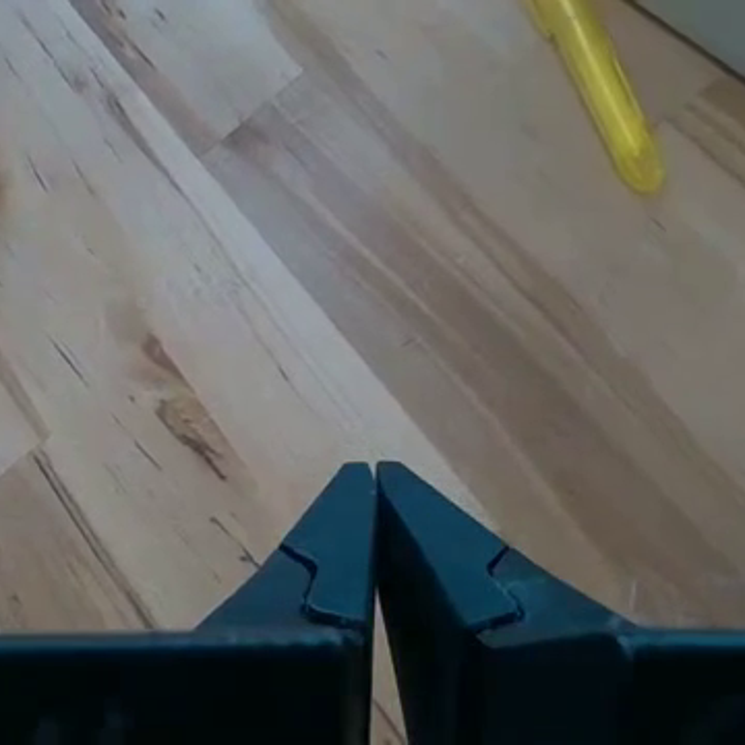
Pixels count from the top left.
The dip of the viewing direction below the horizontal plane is 75°.
